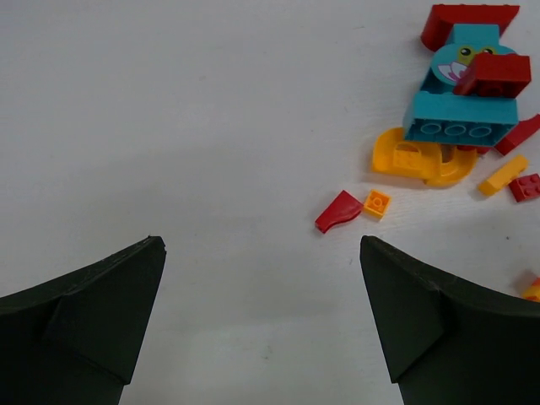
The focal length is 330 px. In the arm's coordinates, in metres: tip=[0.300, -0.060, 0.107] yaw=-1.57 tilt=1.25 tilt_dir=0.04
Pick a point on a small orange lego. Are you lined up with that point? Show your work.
Small orange lego: at (377, 202)
Where the gripper would land if lowered vertically: (281, 275)
Error right in the image ≈ 0.072 m
Error up in the image ≈ 0.051 m
Image right, in the arm's axes = (cos(yaw), sin(yaw)) = (cos(-1.57), sin(-1.57)) = (0.001, -1.000)
Image up, in the arm's axes = (-sin(yaw), cos(yaw)) = (1.000, 0.001)
Move = error right × image right + error up × image up = 0.072 × (0.001, -1.000) + 0.051 × (1.000, 0.001) = (0.051, -0.072) m
Goal = tip + move = (0.300, -0.060) + (0.051, -0.072) = (0.351, -0.132) m
Distance to move = √(0.051² + (-0.072)²) = 0.088 m
Lined up (within 0.02 m)? 0.088 ≥ 0.02, so no
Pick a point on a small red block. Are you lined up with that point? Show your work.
Small red block: at (346, 207)
Where the gripper would land if lowered vertically: (281, 275)
Error right in the image ≈ 0.049 m
Error up in the image ≈ 0.046 m
Image right, in the arm's axes = (cos(yaw), sin(yaw)) = (cos(-1.57), sin(-1.57)) = (0.001, -1.000)
Image up, in the arm's axes = (-sin(yaw), cos(yaw)) = (1.000, 0.001)
Move = error right × image right + error up × image up = 0.049 × (0.001, -1.000) + 0.046 × (1.000, 0.001) = (0.046, -0.049) m
Goal = tip + move = (0.300, -0.060) + (0.046, -0.049) = (0.346, -0.109) m
Distance to move = √(0.046² + (-0.049)²) = 0.067 m
Lined up (within 0.02 m)? 0.067 ≥ 0.02, so no
